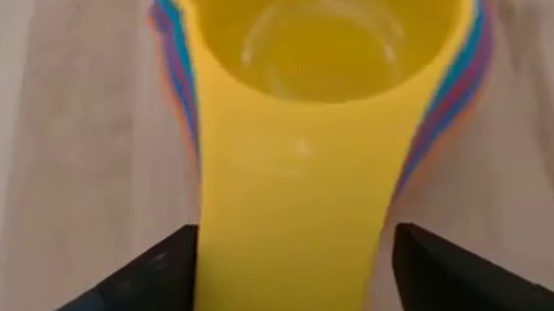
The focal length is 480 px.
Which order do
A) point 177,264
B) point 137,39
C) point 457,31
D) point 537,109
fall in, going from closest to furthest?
point 177,264
point 457,31
point 537,109
point 137,39

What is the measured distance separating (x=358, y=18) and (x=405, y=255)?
6.4 centimetres

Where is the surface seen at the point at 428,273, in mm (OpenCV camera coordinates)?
(28, 22, 90)

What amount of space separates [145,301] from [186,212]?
0.296 feet

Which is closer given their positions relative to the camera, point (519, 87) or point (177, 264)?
point (177, 264)

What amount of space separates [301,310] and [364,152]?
3.2 cm

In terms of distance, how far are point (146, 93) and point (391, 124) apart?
0.366ft

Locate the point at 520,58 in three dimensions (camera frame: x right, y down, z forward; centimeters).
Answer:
(8.6, -3.4, 17.3)

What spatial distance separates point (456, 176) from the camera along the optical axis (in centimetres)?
15.7

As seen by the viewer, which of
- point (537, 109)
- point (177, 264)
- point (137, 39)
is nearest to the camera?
point (177, 264)

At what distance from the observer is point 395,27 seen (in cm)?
12.6

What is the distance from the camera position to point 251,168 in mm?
93

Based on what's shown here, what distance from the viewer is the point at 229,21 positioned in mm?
123

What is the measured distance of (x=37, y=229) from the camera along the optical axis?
0.16m

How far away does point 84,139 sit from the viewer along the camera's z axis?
173 millimetres

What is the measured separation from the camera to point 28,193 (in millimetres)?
166

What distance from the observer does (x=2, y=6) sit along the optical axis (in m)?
0.20

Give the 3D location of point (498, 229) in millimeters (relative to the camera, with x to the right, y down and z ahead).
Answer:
(68, 23, 149)

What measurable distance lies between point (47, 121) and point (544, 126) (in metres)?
0.18

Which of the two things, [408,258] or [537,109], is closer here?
[408,258]

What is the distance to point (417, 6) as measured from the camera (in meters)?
0.12

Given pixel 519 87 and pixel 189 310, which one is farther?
pixel 519 87

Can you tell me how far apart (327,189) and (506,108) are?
104 millimetres
